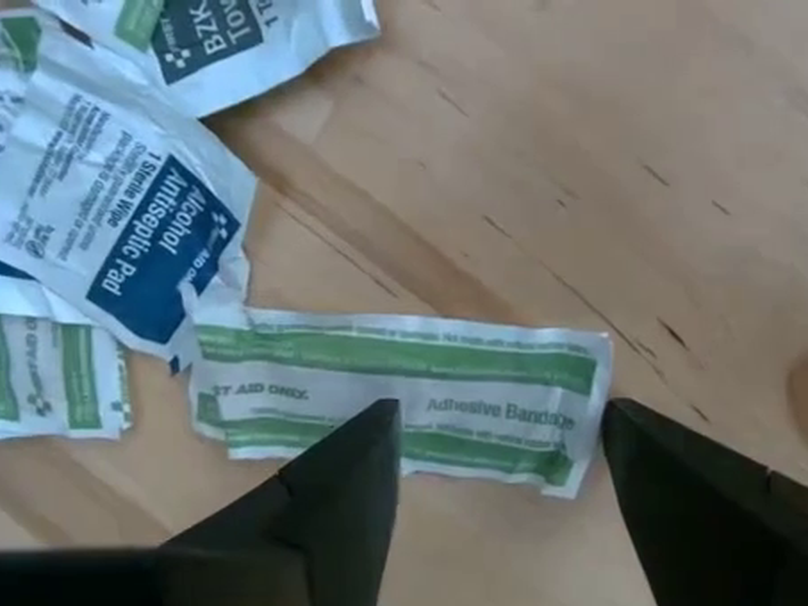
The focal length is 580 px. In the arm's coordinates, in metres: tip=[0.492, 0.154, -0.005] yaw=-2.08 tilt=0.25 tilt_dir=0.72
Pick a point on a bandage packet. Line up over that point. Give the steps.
Bandage packet: pixel (452, 378)
Going straight down, the gripper lands at: (512, 418)
Error right in the image ≈ -0.012 m
Error up in the image ≈ 0.007 m
Image right, in the arm's axes = (cos(yaw), sin(yaw)) = (cos(-2.08), sin(-2.08)) = (-0.487, -0.873)
Image up, in the arm's axes = (-sin(yaw), cos(yaw)) = (0.873, -0.487)
Move = error right × image right + error up × image up = -0.012 × (-0.487, -0.873) + 0.007 × (0.873, -0.487) = (0.012, 0.007) m
New position = tip + move = (0.492, 0.154) + (0.012, 0.007) = (0.504, 0.161) m
Distance to move = √(0.012² + 0.007²) = 0.014 m
Lined up to begin with (within 0.02 m)? 0.014 < 0.02, so yes
